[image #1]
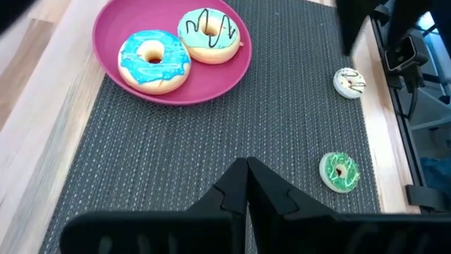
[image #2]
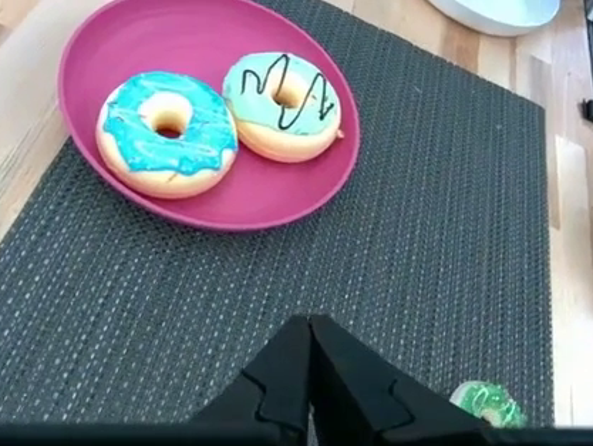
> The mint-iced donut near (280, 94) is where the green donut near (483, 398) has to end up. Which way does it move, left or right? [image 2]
left
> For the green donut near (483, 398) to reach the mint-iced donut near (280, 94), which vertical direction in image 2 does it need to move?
up
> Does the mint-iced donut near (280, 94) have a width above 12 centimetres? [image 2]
no
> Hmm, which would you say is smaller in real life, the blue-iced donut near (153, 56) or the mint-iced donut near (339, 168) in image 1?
the mint-iced donut
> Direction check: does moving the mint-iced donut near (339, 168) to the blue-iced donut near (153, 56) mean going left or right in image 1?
left
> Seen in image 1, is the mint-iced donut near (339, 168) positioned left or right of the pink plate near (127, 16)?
right
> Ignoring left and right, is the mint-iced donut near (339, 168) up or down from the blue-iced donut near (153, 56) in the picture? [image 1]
down
